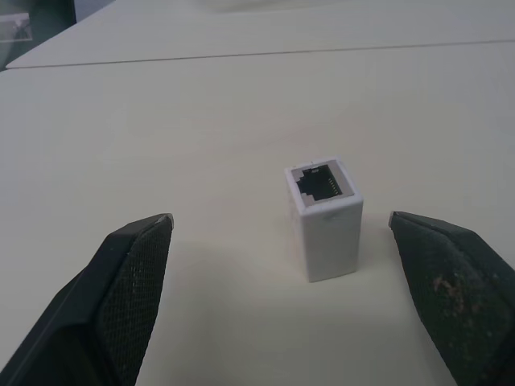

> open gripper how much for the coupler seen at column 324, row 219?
0.8 inches
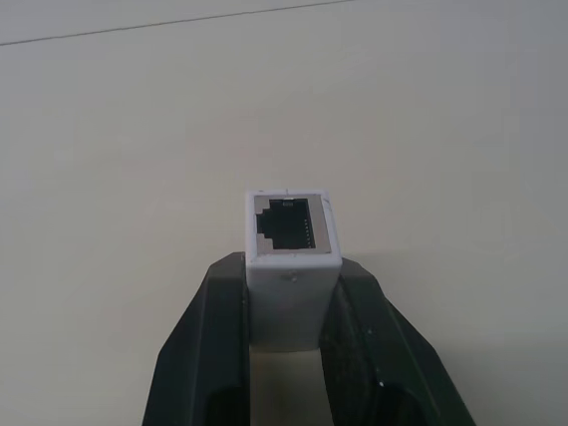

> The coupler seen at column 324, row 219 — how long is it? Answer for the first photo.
1.5 inches
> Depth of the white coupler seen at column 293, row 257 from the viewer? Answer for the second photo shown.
2.9 inches
